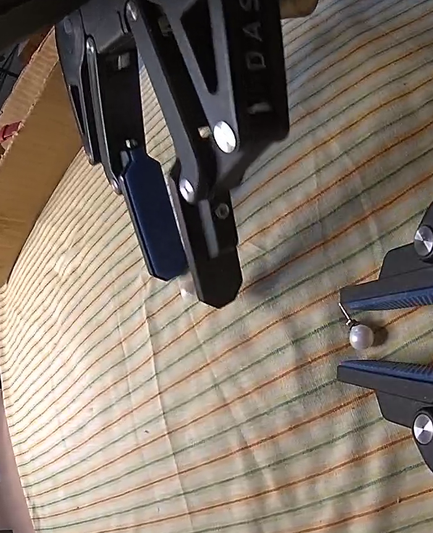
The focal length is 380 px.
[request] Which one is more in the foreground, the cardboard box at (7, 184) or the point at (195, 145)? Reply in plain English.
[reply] The nearer to the camera, of the cardboard box at (7, 184) and the point at (195, 145), is the point at (195, 145).
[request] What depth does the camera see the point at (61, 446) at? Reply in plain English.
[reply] The z-distance from the camera to the point at (61, 446) is 22.4 cm.
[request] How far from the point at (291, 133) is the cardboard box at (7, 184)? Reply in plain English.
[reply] The distance separating the cardboard box at (7, 184) and the point at (291, 133) is roughly 24.6 cm.
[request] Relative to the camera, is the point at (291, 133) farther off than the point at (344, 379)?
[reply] yes
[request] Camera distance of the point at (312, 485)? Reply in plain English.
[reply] The estimated depth of the point at (312, 485) from the camera is 11.3 cm.
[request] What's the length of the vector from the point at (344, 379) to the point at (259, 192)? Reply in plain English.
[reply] The real-world distance between the point at (344, 379) and the point at (259, 192) is approximately 8.8 cm.
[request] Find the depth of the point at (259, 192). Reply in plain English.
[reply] The distance from the camera to the point at (259, 192) is 16.2 cm.
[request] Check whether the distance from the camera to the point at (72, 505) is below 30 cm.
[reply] yes
